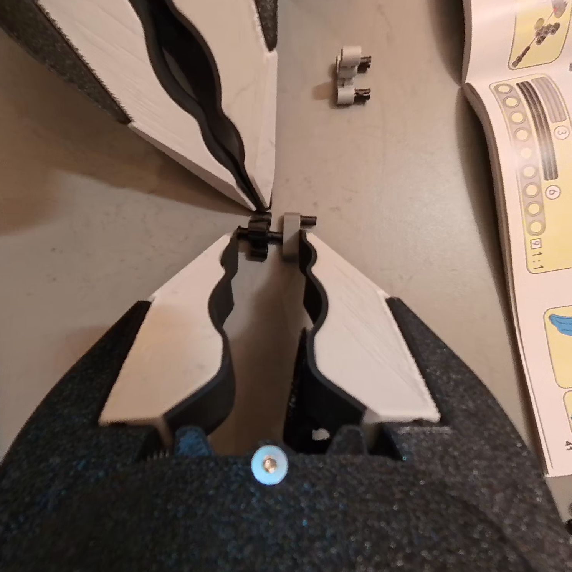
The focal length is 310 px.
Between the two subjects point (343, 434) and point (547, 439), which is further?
point (547, 439)

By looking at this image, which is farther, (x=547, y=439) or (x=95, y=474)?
(x=547, y=439)

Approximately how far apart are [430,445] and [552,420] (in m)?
0.130

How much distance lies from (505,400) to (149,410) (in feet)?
0.522

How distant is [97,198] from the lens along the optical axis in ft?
0.518

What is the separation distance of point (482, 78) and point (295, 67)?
0.090 meters

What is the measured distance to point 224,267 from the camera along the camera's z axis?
11.2cm

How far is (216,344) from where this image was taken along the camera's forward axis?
79mm

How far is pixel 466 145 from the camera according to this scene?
15.0 centimetres

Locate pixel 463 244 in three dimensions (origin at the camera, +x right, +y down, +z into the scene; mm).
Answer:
(84, -21, 152)

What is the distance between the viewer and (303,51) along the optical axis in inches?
6.00

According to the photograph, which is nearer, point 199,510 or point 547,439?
point 199,510

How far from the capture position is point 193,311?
8.9 centimetres

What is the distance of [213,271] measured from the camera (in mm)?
104

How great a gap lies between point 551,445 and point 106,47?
23.6 cm

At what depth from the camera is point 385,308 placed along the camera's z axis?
0.092 m

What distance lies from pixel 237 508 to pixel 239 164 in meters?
0.119

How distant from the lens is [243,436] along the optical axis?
0.157 meters

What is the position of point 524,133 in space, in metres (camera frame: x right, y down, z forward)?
(0.103, -0.067, 0.136)

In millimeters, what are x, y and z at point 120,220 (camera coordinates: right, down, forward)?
(-88, -35, 158)

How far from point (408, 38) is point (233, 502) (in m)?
0.199
